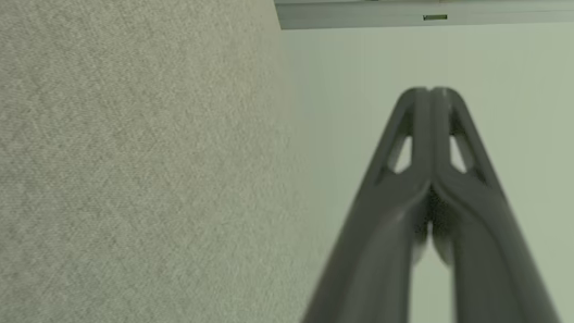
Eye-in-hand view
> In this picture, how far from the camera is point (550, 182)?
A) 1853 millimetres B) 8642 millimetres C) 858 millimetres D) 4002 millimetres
C
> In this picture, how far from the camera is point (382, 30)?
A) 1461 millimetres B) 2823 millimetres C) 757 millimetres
C
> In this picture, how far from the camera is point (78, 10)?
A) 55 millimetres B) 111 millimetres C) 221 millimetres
C
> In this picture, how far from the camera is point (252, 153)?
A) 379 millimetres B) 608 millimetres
A
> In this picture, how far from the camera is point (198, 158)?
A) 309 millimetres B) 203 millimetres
A
